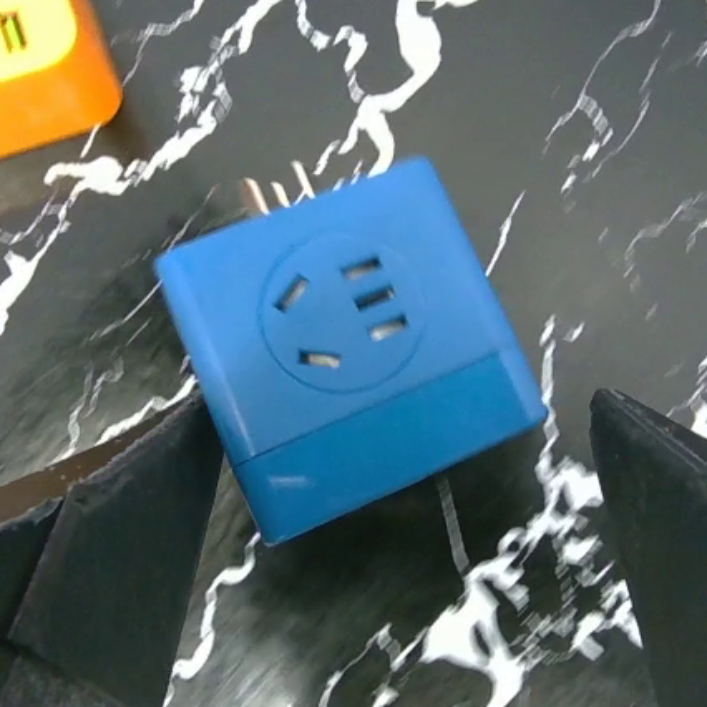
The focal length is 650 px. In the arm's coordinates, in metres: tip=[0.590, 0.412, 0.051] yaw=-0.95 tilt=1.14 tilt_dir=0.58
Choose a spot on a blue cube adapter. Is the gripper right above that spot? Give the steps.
Blue cube adapter: at (352, 347)
Where the gripper would land: (405, 405)
Gap right in the picture ≈ -0.013 m
Gap up in the picture ≈ 0.007 m
Picture right, in the arm's axes = (cos(yaw), sin(yaw)) = (cos(-0.95), sin(-0.95)) = (0.582, -0.813)
Picture up, in the arm's axes = (-sin(yaw), cos(yaw)) = (0.813, 0.582)
Move = gap right * picture right + gap up * picture up = -0.013 * (0.582, -0.813) + 0.007 * (0.813, 0.582) = (-0.002, 0.015) m
New position = tip + move = (0.590, 0.412) + (-0.002, 0.015) = (0.588, 0.427) m
Distance to move = sqrt((-0.002)^2 + 0.015^2) = 0.015 m
Lined up (within 0.02 m)? 0.015 < 0.02, so yes
